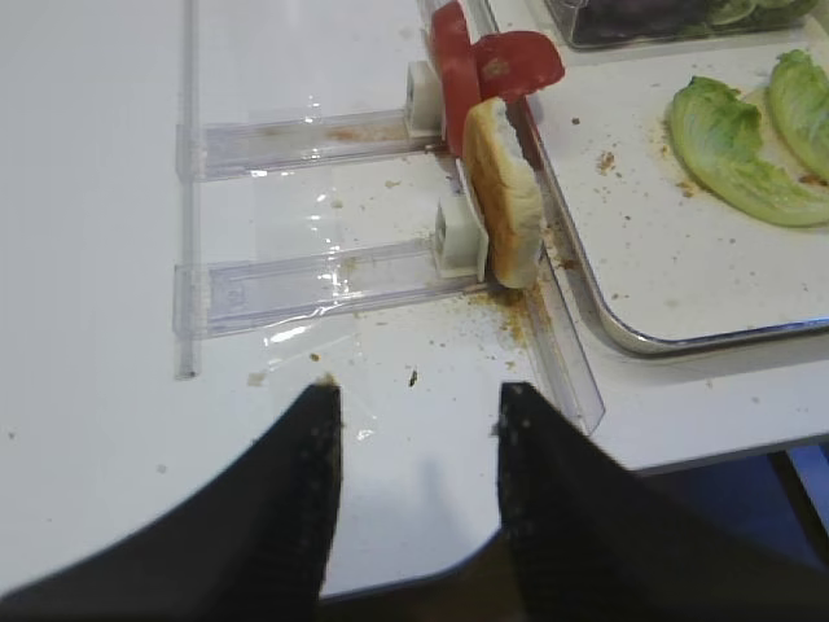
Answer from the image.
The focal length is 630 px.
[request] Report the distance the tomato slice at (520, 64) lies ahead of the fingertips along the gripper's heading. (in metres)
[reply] approx. 0.261 metres
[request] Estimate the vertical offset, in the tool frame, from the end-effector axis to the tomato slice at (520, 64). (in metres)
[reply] 0.053 metres up
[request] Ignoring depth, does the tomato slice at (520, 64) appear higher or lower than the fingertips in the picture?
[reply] higher
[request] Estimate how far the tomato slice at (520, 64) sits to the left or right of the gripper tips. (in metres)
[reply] 0.058 metres to the right
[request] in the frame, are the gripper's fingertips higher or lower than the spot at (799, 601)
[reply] higher
